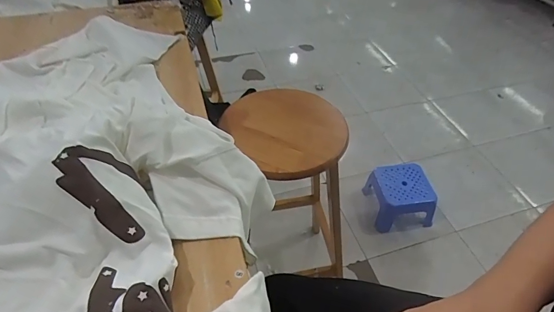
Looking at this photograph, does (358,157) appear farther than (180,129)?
Yes

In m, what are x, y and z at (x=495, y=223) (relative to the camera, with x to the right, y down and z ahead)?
(0.884, 0.273, 1.388)

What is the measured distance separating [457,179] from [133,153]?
1461 millimetres

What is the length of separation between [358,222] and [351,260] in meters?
0.165

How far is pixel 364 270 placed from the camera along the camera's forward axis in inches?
50.60

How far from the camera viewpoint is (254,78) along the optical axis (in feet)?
7.037

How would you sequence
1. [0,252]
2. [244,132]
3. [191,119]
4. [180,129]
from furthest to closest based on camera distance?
[244,132]
[191,119]
[180,129]
[0,252]

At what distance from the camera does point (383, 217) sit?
1.423 m

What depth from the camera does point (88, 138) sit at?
1.441 ft

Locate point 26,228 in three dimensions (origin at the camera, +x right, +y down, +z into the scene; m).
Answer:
(-0.279, 0.081, 0.413)

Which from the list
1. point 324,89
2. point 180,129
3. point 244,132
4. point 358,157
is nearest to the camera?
point 180,129

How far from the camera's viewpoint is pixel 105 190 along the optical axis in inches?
16.72

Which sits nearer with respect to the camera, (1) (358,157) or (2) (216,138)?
(2) (216,138)

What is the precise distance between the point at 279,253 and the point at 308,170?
723 mm

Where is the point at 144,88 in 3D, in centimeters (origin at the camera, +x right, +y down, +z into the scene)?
(-24.5, -12.5, 68.4)

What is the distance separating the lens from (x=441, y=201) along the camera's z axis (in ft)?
4.746

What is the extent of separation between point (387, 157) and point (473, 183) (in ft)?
1.344

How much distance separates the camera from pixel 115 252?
0.424 metres

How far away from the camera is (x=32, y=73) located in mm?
704

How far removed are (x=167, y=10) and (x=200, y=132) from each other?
55.8 centimetres

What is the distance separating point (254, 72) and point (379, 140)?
84.8 cm

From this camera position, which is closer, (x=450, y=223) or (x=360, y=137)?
(x=450, y=223)

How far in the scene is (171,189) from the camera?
1.605 ft
